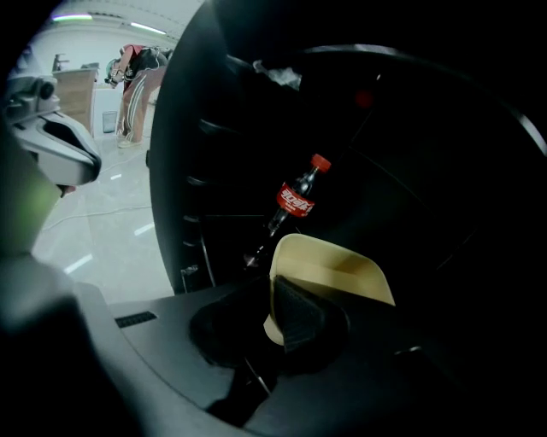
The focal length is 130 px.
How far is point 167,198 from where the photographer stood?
0.137 meters

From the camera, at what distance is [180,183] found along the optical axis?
132 mm

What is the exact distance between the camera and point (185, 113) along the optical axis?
8.7 centimetres

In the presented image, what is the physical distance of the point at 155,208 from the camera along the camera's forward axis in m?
0.137

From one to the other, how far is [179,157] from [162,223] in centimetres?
10.7

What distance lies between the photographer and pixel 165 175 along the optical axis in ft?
0.385

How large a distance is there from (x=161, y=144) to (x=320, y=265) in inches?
8.67

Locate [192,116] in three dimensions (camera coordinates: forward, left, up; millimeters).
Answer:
(91, 77, 95)

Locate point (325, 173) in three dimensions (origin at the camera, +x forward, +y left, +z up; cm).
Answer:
(16.4, -6.9, 5.9)

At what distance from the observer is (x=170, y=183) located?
127 mm

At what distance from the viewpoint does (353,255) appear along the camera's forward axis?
0.138 meters

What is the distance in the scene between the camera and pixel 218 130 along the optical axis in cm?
11.2

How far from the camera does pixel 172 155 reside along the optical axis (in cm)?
10.7

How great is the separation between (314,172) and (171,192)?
0.186m

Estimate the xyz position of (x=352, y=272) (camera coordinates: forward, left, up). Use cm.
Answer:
(14.7, -10.2, -7.3)
